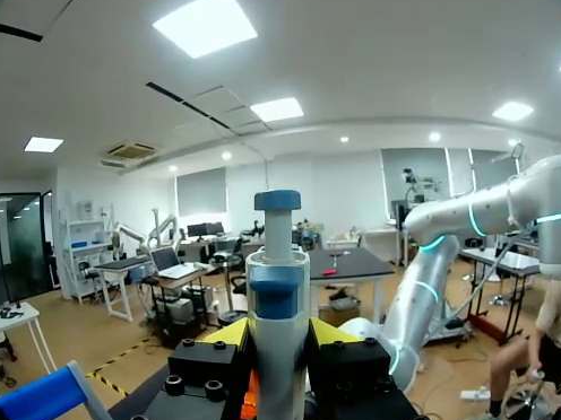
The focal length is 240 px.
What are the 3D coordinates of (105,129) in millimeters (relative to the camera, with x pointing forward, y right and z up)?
(2497, -2349, 1162)

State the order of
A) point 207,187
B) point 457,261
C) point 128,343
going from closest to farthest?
point 128,343
point 457,261
point 207,187

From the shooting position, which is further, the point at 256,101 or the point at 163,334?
the point at 256,101

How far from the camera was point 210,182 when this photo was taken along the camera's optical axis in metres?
5.769

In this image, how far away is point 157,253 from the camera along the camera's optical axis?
2151mm

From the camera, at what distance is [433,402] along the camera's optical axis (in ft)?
2.993

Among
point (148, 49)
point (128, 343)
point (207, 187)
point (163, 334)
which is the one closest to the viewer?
point (148, 49)

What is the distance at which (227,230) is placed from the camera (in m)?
5.630

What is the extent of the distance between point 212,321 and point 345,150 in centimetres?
417.7

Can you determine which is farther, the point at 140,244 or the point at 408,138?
the point at 408,138

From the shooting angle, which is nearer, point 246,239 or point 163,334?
point 163,334

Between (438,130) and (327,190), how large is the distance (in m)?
2.627

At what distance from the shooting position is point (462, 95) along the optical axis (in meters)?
2.172

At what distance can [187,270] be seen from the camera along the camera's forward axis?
2170 mm

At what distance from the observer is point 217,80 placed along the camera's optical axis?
6.988 feet

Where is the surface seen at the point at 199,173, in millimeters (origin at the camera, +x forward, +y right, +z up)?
(5850, -2049, 961)

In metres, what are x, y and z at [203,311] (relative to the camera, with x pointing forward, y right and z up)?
(2.571, -0.925, -1.192)

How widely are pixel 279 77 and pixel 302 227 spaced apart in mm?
2447

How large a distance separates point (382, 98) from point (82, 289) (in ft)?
18.647

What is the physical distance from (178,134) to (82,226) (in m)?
2.659

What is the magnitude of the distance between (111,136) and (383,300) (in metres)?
4.439

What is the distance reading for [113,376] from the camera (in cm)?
130.1

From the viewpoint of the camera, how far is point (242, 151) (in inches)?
179.60
